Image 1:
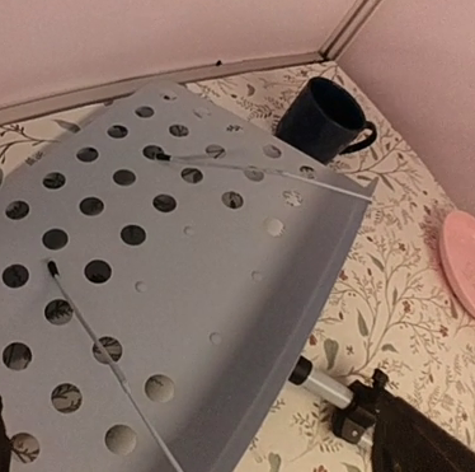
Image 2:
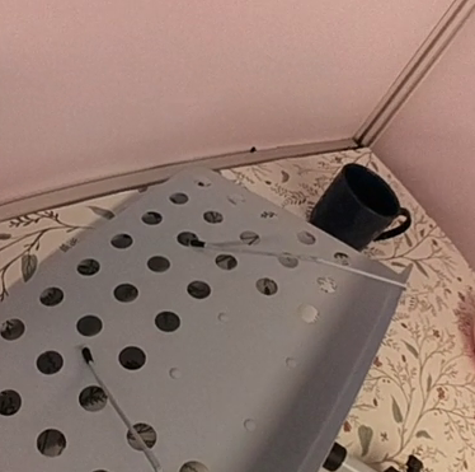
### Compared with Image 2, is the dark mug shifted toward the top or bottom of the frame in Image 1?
Top.

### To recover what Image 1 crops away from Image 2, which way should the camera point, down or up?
Up.

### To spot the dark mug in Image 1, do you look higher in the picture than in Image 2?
Yes.

